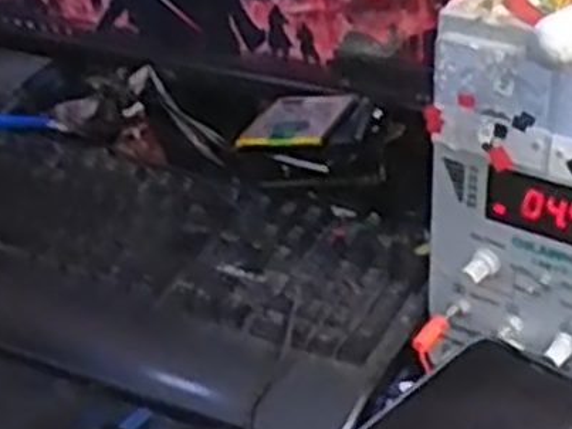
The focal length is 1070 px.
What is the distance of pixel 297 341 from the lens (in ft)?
1.998

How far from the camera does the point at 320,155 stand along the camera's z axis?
0.679 metres

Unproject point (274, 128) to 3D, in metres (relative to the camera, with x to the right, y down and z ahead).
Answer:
(-0.008, -0.056, 0.711)

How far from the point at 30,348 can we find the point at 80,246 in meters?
0.078

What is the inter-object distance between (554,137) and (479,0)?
0.254 ft

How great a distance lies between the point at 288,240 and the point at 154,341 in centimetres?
11.2

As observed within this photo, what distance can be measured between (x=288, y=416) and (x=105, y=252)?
0.190 m

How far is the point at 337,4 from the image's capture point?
0.703 m

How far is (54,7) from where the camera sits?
0.872 meters

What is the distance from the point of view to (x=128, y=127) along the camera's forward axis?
2.677ft

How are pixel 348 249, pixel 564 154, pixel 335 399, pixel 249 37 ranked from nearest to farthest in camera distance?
pixel 564 154 < pixel 335 399 < pixel 348 249 < pixel 249 37

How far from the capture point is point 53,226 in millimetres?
725

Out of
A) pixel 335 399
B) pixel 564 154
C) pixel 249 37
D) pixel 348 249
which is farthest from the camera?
pixel 249 37

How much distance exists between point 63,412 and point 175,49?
1.025ft

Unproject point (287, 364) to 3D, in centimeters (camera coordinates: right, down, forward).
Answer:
(0.1, 8.5, 60.2)

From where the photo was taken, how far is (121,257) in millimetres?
693

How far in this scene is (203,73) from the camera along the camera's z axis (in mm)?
819

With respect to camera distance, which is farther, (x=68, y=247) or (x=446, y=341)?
(x=68, y=247)

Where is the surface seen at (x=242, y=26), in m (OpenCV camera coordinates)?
(-0.031, -0.132, 0.767)

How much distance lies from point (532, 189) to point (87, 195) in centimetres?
33.8

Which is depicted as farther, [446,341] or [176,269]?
[176,269]

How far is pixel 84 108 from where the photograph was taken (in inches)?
32.61
